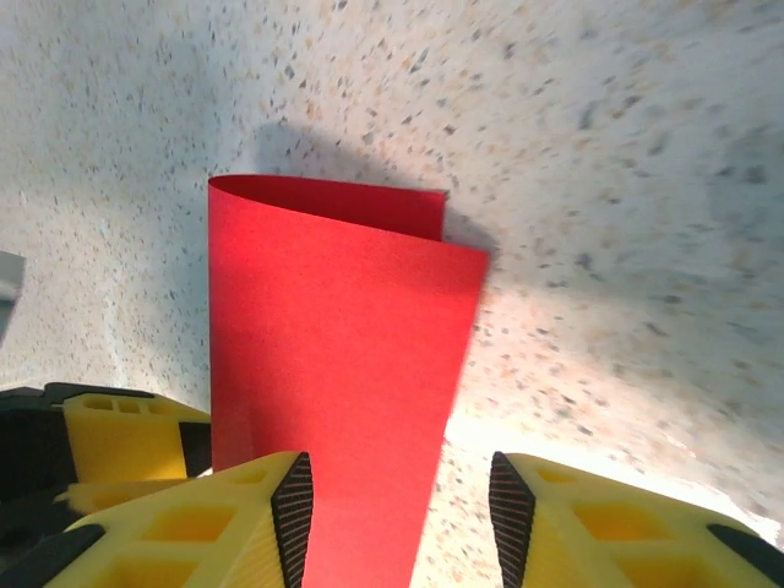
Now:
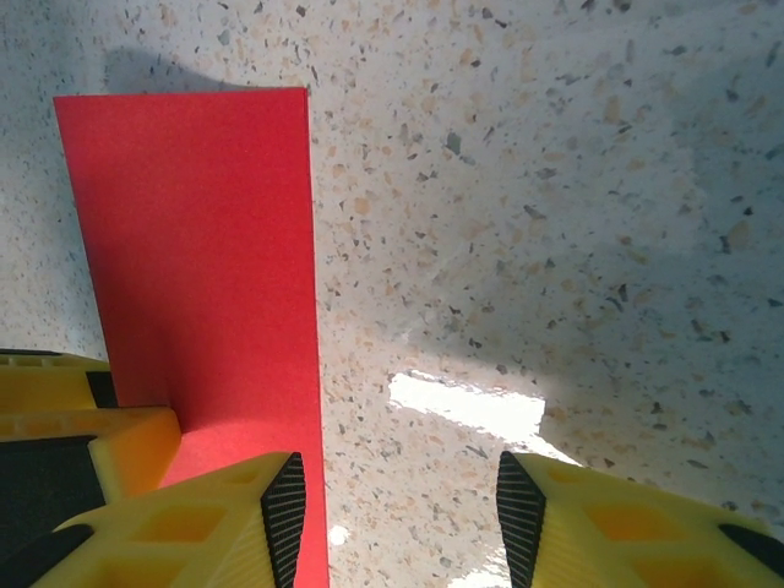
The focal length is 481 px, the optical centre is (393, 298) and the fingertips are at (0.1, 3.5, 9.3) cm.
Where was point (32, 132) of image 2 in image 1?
[151, 183]
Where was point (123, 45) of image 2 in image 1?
[262, 127]
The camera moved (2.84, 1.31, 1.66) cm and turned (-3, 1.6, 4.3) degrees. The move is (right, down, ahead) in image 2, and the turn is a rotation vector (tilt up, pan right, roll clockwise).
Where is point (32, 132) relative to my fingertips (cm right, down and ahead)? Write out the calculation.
Same point in image 1: (151, 183)
Lens distortion: small
Corrected for the turn = (151, 183) rotated by (3, -1.6, -4.3) degrees = (121, 174)
Parallax in x = 121 − 32 = 89 px
Pixels from centre = 121 − 393 = -272 px
Depth = (focal length × move right − pixels from centre × move ahead) / parallax = (481 × 2.84 − (-272) × 1.66) / 89 = (1366.04 − (-451.52)) / 89 = 1817.56 / 89 = 20.4 cm
Right of the camera ≈ -15.5 cm
Down from the camera ≈ -7.1 cm
Offset = (right, down, depth) − fingertips = (-15.5, -7.1, 20.4) − (0.1, 3.5, 9.3) = (-15.6, -10.6, 11.1) cm
Would the fingertips close on that exact spot? no
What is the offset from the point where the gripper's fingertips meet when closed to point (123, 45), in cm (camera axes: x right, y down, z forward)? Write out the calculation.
Same point in image 1: (262, 127)
Lens distortion: small
Corrected for the turn = (262, 127) rotated by (3, -1.6, -4.3) degrees = (231, 108)
Parallax in x = 231 − 123 = 108 px
Pixels from centre = 231 − 393 = -162 px
Depth = (focal length × move right − pixels from centre × move ahead) / parallax = (481 × 2.84 − (-162) × 1.66) / 108 = (1366.04 − (-268.92)) / 108 = 1634.96 / 108 = 15.1 cm
Right of the camera ≈ -8.6 cm
Down from the camera ≈ -8.0 cm
Offset = (right, down, depth) − fingertips = (-8.6, -8.0, 15.1) − (0.1, 3.5, 9.3) = (-8.7, -11.5, 5.8) cm
Would the fingertips close on that exact spot? no
